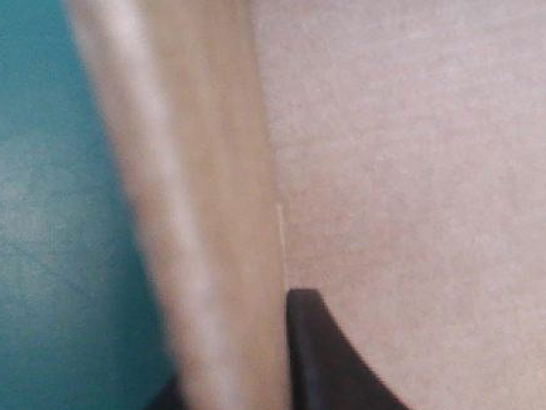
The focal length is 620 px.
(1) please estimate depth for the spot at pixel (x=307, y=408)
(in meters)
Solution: about 0.081 meters
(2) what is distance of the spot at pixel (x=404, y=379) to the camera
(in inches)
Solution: about 6.4 inches
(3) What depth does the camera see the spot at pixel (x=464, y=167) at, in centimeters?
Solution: about 15.2 centimeters
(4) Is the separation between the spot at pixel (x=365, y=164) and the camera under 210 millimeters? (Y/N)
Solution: Y
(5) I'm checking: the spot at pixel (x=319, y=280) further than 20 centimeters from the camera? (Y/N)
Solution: N
